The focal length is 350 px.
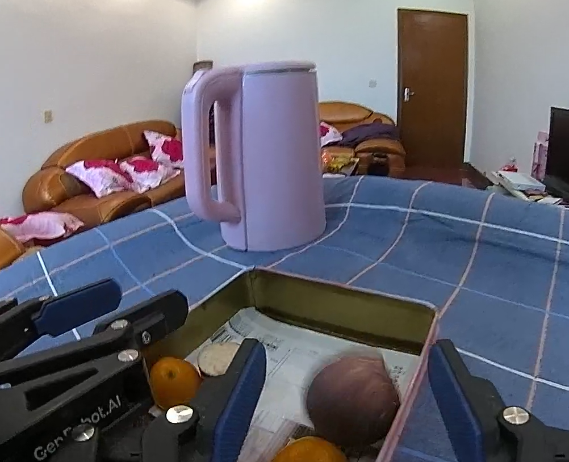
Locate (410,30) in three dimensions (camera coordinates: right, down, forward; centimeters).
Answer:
(137.3, -241.5, 345.9)

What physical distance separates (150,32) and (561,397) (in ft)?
13.90

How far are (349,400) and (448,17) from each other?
14.767 feet

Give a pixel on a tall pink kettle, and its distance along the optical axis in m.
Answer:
(256, 157), 0.366 m

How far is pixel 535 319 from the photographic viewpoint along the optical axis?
228 mm

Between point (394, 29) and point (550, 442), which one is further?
point (394, 29)

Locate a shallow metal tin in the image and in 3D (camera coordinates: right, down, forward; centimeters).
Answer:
(341,307), at (3.9, 5.4, 23.8)

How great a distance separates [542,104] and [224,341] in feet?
8.66

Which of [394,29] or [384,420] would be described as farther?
[394,29]

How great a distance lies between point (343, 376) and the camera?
0.465ft

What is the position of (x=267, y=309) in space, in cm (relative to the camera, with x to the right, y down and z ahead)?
(-1.4, 6.3, 28.0)

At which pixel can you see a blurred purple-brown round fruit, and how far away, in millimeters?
(354, 402), 134 millimeters

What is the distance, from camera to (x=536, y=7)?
167.4 cm

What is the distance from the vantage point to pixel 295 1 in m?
3.66

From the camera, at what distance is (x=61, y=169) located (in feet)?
6.70

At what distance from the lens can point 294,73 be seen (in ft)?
1.14

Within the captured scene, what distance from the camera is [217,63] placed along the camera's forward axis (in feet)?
13.58

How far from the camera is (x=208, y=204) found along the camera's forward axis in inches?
13.85

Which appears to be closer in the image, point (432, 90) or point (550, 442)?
point (550, 442)

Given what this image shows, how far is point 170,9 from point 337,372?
14.909ft
